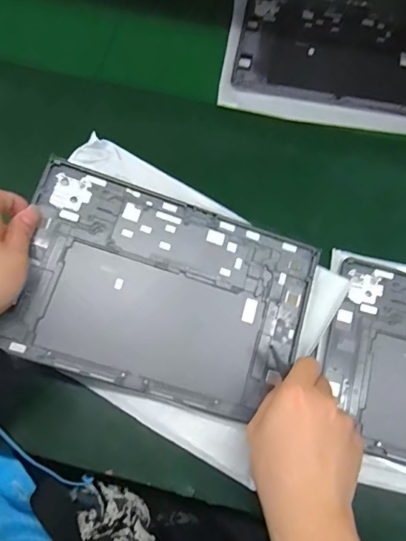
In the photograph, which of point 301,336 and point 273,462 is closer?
point 273,462

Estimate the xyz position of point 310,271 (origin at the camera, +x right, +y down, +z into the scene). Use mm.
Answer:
(101, 1, 400)

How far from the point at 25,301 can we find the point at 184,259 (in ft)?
0.446

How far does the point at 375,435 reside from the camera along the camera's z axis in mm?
363

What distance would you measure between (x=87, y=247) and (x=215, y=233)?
0.372ft

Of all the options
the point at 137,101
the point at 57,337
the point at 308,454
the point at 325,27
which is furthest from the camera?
the point at 325,27

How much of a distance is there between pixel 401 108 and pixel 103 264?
0.383m

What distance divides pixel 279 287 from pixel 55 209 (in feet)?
0.688

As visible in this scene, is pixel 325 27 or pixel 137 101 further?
pixel 325 27

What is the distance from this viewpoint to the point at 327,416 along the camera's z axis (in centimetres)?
30.2

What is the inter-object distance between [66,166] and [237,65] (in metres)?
0.258

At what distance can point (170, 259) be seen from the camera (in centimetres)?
38.4

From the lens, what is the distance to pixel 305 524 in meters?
0.274

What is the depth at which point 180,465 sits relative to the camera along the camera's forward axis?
36.1cm

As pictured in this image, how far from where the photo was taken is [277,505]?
28.2 centimetres

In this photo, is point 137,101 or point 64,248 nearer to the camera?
point 64,248

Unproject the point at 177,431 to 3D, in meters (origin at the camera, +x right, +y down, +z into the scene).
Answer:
(-0.022, 0.136, 0.368)

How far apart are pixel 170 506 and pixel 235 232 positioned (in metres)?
0.287

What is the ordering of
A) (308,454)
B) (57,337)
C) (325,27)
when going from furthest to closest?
(325,27) → (57,337) → (308,454)

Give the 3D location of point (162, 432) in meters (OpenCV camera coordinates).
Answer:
(-0.034, 0.136, 0.366)

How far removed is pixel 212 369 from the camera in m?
0.371

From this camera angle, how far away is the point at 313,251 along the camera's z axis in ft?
1.321

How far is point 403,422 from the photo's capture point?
36.8cm
